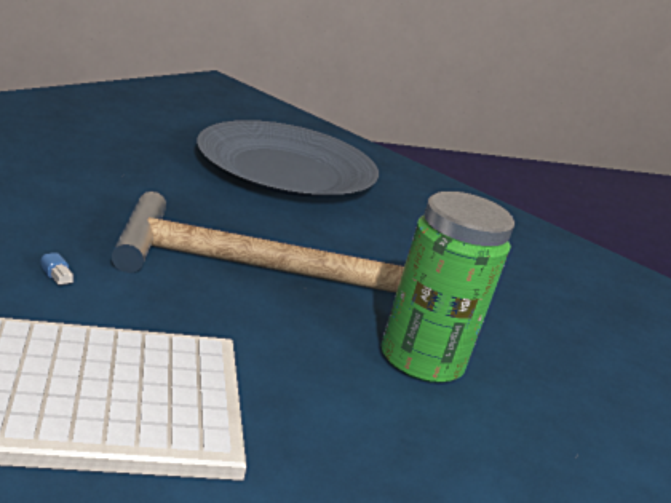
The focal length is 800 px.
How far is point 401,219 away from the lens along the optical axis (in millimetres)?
879

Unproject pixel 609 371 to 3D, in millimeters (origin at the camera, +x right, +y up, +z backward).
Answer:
(229, -101, -692)

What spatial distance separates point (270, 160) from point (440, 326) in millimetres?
418

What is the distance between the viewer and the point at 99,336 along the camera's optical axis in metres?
0.54

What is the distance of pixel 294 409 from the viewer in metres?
0.55

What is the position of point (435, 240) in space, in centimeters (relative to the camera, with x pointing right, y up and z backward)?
(6.9, 0.8, -56.5)

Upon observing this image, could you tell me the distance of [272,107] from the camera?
113.3cm

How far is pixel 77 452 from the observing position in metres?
0.45

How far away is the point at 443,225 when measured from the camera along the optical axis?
0.56 meters

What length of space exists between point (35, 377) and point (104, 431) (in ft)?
0.20

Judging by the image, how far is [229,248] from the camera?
0.69 meters

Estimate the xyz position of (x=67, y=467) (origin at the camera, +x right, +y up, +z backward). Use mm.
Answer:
(-153, -124, -447)

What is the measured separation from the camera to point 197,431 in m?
0.48

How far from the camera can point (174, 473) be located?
0.46 meters
